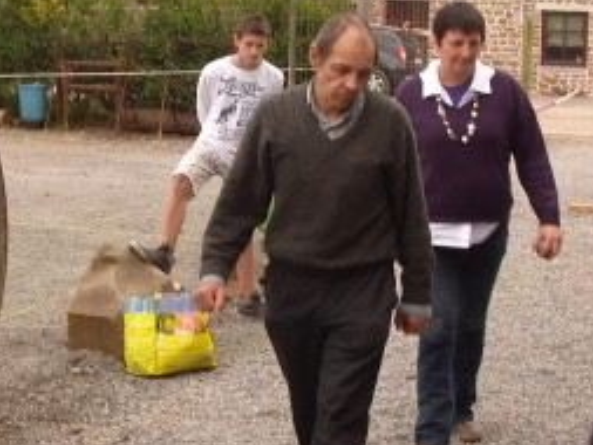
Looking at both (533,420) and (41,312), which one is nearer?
(533,420)

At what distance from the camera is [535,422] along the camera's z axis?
6.14 m

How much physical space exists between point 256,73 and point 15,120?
14.6 meters

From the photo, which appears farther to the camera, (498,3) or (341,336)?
(498,3)

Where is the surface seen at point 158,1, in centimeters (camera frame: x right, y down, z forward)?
(-216, -344, 2145)

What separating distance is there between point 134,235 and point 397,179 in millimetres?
6987

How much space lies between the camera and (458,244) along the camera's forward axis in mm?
5336

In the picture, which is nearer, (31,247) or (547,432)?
(547,432)

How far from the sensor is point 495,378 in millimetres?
6876

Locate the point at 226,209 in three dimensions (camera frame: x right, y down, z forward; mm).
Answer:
(-232, -42, 4519)

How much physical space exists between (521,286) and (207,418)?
3.61 metres

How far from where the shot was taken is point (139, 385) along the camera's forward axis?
6.62 meters

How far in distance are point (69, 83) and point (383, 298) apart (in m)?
17.8

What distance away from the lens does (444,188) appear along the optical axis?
5.33m

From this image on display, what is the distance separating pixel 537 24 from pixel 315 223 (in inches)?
1264

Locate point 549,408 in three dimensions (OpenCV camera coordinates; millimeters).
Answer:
(1167, 860, 6355)

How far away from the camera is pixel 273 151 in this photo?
14.4 ft

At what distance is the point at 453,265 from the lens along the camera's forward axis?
5.42 meters

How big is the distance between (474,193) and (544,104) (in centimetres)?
2667

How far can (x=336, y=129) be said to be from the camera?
4.33 metres

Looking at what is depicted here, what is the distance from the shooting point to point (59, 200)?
1327 cm

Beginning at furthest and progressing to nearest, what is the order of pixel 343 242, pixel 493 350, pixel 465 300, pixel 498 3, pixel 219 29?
1. pixel 498 3
2. pixel 219 29
3. pixel 493 350
4. pixel 465 300
5. pixel 343 242

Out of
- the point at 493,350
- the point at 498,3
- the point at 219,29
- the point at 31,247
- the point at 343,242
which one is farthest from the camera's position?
the point at 498,3
